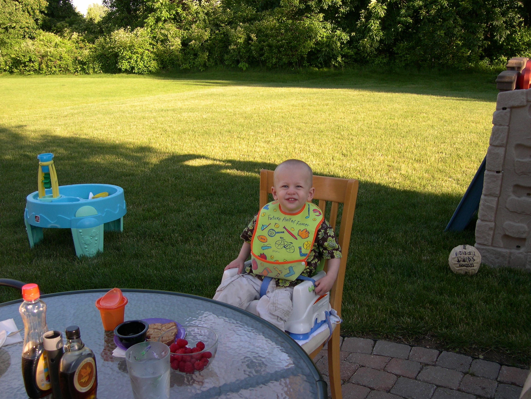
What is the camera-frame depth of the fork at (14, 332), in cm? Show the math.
Edges: (7, 335), (23, 329)
Physical span parallel to the image plane: about 6.4 cm
Apparent span = sqrt((23 - 7)^2 + (335 - 329)^2) = 17 px
Focal length: about 450 px
Depth = focal length * physical span / apparent span = 450 * 6.4 / 17 = 169.4 cm
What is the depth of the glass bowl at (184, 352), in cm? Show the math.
Edges: (158, 341), (217, 341)
Physical span parallel to the image plane: about 18.5 cm
Apparent span = 217 - 158 = 59 px
Depth = focal length * physical span / apparent span = 450 * 18.5 / 59 = 141.1 cm
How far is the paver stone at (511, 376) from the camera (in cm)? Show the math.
Edges: (499, 372), (526, 378)
Physical span parallel to the image plane: about 14.9 cm
Apparent span = sqrt((526 - 499)^2 + (378 - 372)^2) = 28 px
Depth = focal length * physical span / apparent span = 450 * 14.9 / 28 = 239.5 cm
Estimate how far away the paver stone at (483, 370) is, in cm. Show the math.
Edges: (471, 365), (498, 372)
Physical span parallel to the image plane: about 15.9 cm
Apparent span = sqrt((498 - 471)^2 + (372 - 365)^2) = 28 px
Depth = focal length * physical span / apparent span = 450 * 15.9 / 28 = 255.5 cm
